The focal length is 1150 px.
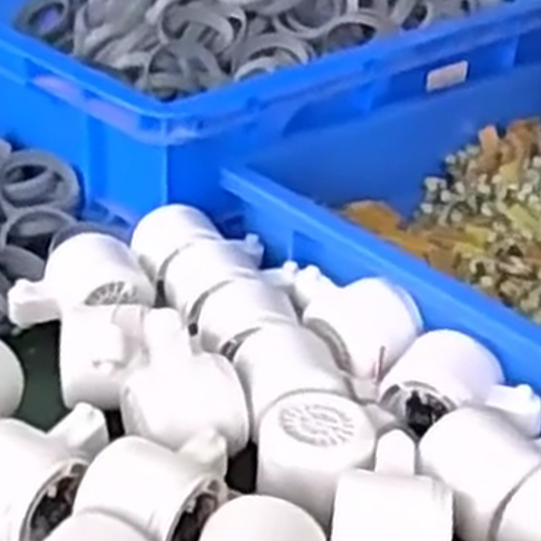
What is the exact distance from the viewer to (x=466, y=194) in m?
0.86

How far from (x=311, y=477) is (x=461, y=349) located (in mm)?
128

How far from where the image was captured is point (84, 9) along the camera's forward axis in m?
1.03

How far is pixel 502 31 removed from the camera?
97.2 cm

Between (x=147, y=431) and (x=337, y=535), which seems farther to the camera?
(x=147, y=431)

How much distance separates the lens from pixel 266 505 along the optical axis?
0.52m

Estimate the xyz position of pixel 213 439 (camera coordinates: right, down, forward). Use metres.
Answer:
(-0.028, 0.083, 0.572)

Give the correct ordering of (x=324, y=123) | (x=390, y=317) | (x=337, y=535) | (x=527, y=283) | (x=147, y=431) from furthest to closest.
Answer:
1. (x=324, y=123)
2. (x=527, y=283)
3. (x=390, y=317)
4. (x=147, y=431)
5. (x=337, y=535)

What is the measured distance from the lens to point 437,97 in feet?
3.02

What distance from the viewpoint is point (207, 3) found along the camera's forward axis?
0.93 metres

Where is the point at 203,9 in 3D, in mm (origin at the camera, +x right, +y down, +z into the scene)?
(-55, -212, 929)

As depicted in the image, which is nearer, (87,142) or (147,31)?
(87,142)

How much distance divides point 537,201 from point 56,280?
348 millimetres

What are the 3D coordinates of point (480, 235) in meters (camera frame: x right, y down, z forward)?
(0.147, -0.025, 0.805)

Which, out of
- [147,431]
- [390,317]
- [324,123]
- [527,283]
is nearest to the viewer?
[147,431]

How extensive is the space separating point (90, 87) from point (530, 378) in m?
0.36

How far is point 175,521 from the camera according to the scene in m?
0.51

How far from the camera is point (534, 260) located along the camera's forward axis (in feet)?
2.54

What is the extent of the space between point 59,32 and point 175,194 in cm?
33.4

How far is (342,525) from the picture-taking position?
1.694 feet

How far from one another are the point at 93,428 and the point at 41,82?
1.067ft

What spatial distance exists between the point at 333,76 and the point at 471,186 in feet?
0.44
